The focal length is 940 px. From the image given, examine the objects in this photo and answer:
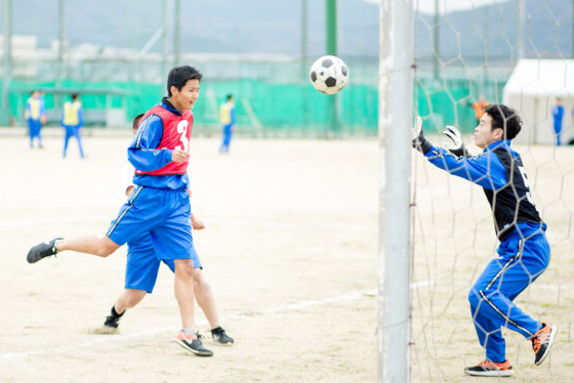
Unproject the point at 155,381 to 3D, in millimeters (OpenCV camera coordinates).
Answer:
(-747, 1079, 5358)

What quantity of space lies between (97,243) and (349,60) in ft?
122

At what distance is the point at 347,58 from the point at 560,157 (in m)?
16.4

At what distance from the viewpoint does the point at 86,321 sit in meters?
6.82

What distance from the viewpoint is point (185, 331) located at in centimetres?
599

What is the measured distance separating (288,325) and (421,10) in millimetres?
3488

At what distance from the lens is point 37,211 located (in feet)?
42.8

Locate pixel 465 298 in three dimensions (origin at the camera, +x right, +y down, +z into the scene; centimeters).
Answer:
(147, 88, 768)

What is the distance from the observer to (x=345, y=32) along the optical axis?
6663 centimetres

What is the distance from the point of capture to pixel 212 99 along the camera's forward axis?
42686 millimetres

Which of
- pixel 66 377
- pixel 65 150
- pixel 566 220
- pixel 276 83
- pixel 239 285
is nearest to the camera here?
pixel 66 377

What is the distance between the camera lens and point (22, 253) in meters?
9.57

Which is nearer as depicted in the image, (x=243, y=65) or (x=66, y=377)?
(x=66, y=377)

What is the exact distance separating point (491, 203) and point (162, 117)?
6.95 feet

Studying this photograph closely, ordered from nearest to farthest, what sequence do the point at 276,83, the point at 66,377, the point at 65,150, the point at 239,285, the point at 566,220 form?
1. the point at 66,377
2. the point at 239,285
3. the point at 566,220
4. the point at 65,150
5. the point at 276,83

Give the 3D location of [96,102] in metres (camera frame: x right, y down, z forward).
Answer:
(-8.70, -4.06, 42.99)

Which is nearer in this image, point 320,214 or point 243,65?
point 320,214

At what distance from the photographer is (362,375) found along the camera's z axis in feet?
18.1

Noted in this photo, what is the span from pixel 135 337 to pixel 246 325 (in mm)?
835

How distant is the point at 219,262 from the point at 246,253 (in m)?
0.57

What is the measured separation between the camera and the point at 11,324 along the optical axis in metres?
6.67

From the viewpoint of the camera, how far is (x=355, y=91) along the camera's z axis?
4139cm

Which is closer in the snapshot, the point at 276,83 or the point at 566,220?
the point at 566,220
